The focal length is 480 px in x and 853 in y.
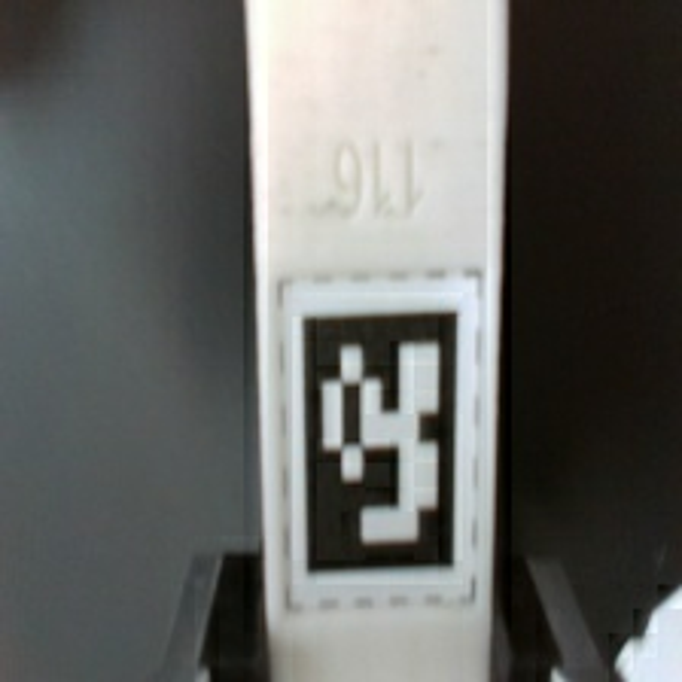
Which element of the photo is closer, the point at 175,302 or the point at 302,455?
the point at 302,455

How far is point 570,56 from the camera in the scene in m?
0.086

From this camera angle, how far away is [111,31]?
99 millimetres

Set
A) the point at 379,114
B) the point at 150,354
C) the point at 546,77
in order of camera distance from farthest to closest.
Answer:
1. the point at 150,354
2. the point at 546,77
3. the point at 379,114

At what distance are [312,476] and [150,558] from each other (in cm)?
7.5

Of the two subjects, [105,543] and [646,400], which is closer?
[646,400]

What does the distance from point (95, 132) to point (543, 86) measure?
90mm

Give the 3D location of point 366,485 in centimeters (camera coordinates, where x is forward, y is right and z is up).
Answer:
(6.0, 0.3, -1.1)

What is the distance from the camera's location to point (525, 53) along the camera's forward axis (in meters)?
0.087

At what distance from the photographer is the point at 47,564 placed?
12.3 centimetres

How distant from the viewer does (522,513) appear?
100 millimetres

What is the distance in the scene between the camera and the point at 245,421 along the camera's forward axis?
107 mm

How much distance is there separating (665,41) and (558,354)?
3.6cm

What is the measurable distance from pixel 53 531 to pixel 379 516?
0.100 m

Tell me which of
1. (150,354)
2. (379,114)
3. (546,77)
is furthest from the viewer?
(150,354)

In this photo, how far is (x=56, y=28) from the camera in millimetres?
101

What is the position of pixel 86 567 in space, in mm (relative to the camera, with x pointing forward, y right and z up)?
(121, -65, -33)

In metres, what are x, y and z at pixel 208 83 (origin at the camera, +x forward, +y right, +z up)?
(0.097, -0.028, 0.029)

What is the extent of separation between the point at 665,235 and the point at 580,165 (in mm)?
17

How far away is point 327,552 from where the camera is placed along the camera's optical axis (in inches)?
2.40

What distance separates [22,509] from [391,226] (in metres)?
0.113

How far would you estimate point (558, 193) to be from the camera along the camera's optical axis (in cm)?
9.0

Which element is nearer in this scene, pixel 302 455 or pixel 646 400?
pixel 302 455
